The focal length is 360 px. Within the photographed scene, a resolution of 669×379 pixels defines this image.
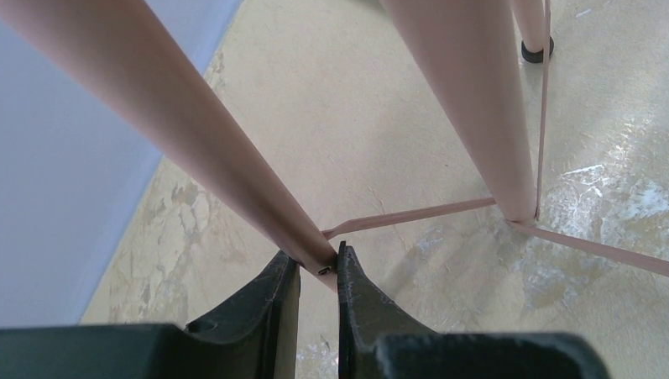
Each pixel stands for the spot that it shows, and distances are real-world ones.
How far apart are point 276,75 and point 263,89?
0.021 m

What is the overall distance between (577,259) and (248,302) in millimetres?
217

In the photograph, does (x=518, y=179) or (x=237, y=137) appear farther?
(x=518, y=179)

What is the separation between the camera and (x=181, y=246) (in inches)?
16.04

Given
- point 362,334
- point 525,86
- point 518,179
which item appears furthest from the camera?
point 525,86

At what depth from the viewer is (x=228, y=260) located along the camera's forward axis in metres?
0.366

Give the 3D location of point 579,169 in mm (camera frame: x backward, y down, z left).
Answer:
(-230, -13, -159)

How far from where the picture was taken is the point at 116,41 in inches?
2.07

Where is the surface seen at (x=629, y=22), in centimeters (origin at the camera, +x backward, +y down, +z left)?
(-23.5, -11.0, -19.5)

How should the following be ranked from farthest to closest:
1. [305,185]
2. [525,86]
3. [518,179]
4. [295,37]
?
[295,37]
[305,185]
[525,86]
[518,179]

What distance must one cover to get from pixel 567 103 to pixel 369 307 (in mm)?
234

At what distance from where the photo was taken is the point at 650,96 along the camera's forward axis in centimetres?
21.9

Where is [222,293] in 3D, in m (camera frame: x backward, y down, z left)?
(-0.360, 0.104, 0.113)

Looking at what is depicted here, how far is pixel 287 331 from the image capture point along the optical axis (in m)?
0.090

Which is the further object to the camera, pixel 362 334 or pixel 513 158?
pixel 513 158

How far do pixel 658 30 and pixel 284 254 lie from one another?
0.895ft

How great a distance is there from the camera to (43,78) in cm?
37.9

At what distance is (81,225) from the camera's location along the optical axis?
18.22 inches

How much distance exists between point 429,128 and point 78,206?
43.6 cm

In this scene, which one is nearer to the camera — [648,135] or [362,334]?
[362,334]

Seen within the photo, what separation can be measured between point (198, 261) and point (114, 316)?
6.11 inches

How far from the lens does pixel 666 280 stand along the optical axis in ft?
0.643

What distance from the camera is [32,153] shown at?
39.8cm
